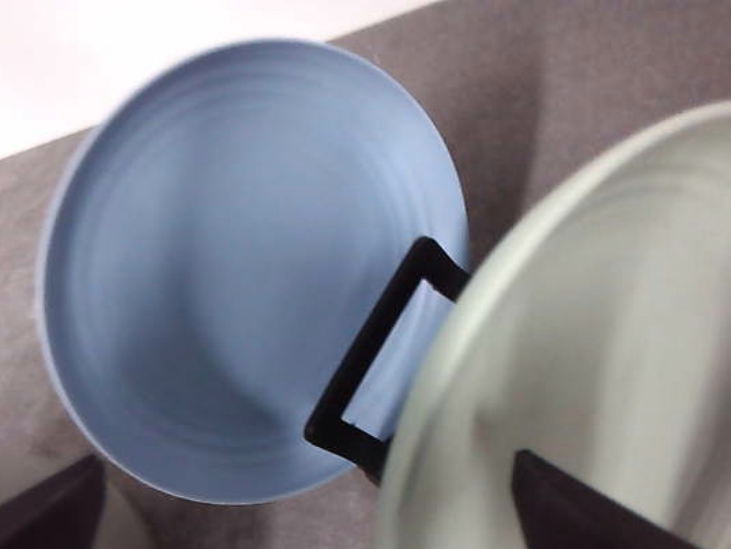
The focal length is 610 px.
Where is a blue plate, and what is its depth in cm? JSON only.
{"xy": [233, 224], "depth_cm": 27.0}
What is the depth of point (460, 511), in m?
0.148
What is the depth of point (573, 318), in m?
0.161
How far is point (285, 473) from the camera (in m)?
0.293
